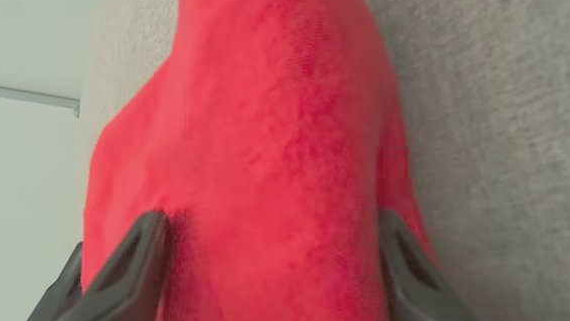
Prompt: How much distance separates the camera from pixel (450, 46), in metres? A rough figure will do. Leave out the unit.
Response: 0.10

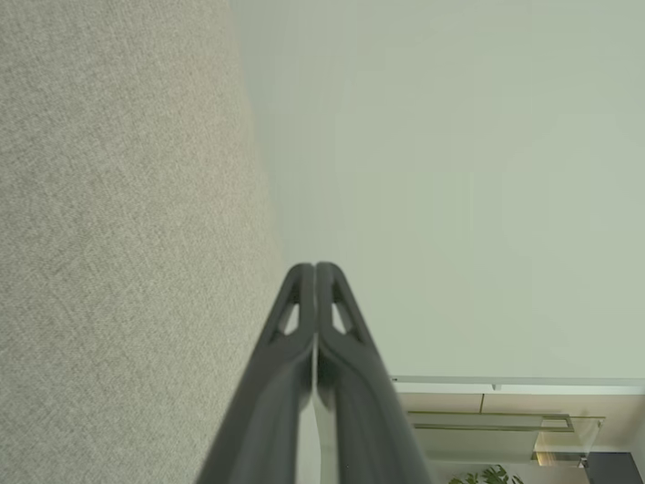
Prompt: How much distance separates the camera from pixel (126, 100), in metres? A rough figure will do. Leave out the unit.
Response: 0.21

